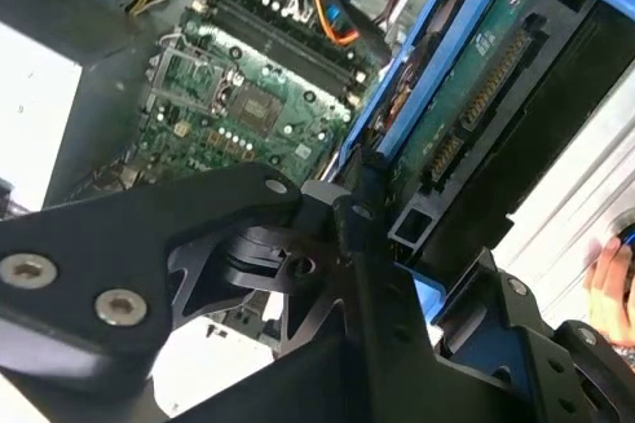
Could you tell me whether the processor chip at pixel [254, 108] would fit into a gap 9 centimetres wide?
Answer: Yep
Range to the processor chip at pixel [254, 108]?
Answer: 48.0 centimetres
